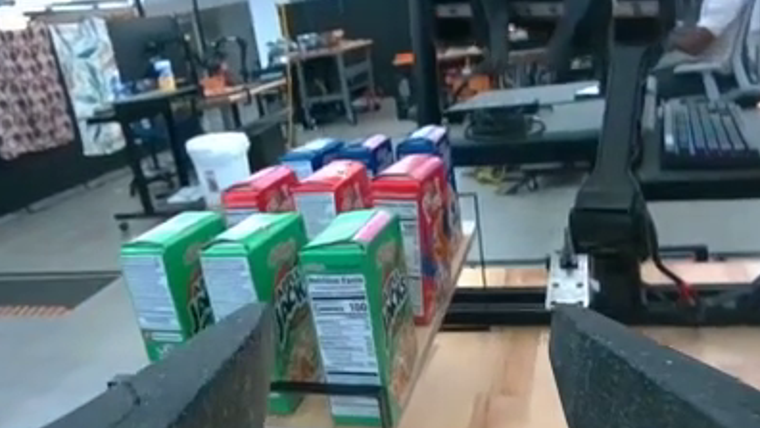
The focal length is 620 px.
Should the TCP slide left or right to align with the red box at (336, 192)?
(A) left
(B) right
(A)
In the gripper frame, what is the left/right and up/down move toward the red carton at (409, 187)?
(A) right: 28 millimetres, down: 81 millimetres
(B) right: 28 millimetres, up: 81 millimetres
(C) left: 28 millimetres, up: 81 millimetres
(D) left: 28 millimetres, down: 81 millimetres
(A)
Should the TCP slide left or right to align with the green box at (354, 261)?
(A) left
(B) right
(A)
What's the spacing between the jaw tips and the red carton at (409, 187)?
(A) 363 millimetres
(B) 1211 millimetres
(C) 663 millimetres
(A)
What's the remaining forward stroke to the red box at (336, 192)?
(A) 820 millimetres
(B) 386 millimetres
(B)
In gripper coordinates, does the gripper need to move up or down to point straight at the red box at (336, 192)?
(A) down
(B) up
(A)
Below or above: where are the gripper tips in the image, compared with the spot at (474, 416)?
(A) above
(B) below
(A)
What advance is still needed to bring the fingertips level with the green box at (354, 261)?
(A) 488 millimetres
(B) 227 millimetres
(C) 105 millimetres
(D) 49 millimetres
(B)
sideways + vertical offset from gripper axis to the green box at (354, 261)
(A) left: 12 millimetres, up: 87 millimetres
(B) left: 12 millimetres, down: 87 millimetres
(B)
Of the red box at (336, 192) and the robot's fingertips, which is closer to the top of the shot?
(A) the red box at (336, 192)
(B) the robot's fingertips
(A)
